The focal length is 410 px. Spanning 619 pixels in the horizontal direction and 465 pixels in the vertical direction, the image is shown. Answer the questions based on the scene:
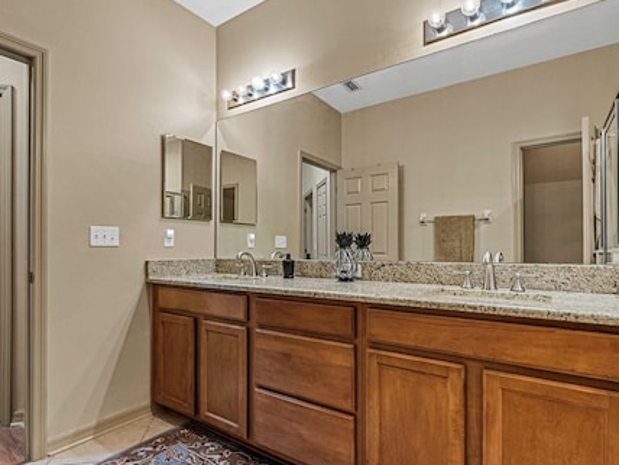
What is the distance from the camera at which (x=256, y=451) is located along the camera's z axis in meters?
2.01

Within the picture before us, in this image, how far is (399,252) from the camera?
2206 millimetres

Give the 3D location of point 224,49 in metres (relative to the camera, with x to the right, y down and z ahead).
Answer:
(-0.63, -1.33, 3.06)

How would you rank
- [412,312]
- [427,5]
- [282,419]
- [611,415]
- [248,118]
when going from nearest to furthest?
1. [611,415]
2. [412,312]
3. [282,419]
4. [427,5]
5. [248,118]

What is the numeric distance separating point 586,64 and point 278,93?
67.1 inches

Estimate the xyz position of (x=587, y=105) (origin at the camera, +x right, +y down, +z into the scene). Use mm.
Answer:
(1159, -526, 1750)

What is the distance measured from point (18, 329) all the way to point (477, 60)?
9.81 ft

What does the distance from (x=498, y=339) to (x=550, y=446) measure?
327 mm

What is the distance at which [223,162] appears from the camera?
303 cm

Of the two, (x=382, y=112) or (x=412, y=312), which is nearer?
(x=412, y=312)

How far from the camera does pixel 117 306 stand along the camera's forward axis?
7.76 feet

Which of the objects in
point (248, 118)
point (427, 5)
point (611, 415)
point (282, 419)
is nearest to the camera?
point (611, 415)

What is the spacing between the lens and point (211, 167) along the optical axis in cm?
302

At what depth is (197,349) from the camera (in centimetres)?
224

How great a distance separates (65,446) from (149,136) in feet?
5.96

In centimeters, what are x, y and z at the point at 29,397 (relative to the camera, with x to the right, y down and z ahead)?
(-140, 83, 199)

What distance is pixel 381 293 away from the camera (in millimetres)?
1618

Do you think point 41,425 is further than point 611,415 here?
Yes

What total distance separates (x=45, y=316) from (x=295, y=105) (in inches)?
73.7

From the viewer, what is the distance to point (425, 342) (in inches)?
55.9

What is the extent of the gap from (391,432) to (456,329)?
1.55ft

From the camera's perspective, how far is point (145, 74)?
2578 millimetres
